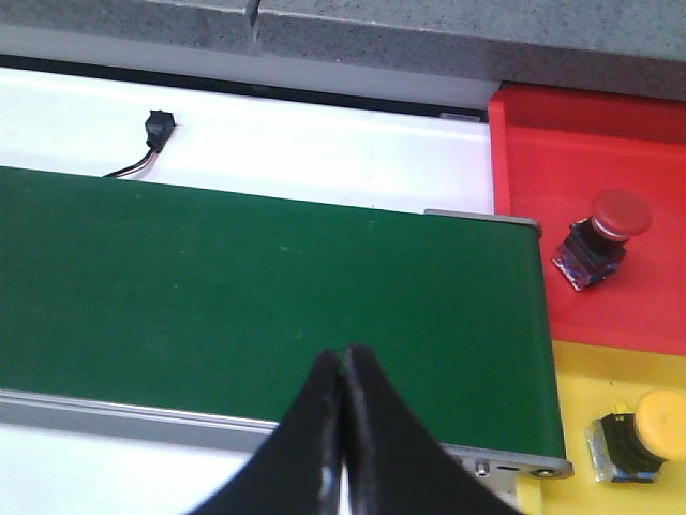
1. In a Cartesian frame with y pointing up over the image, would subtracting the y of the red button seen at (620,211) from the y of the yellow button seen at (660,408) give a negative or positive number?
negative
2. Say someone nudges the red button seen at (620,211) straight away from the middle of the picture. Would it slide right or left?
right
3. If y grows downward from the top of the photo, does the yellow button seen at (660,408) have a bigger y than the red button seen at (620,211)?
yes
